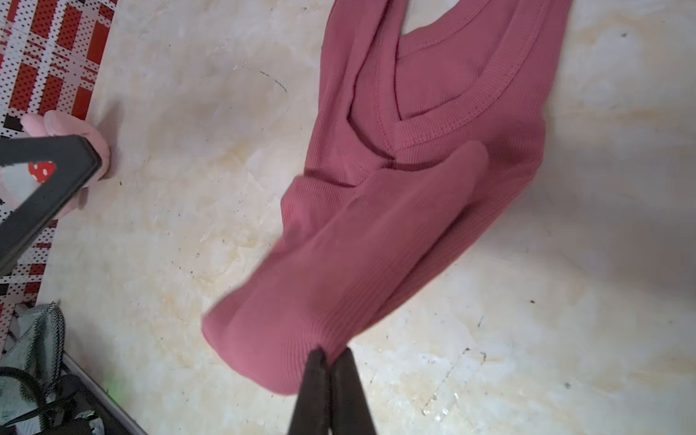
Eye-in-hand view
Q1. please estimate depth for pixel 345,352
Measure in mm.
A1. around 99 millimetres

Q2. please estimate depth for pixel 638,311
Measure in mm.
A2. around 187 millimetres

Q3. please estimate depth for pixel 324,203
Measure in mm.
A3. around 262 millimetres

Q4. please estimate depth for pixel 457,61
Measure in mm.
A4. around 235 millimetres

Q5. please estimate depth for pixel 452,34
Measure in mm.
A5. around 240 millimetres

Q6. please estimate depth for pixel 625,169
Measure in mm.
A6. around 195 millimetres

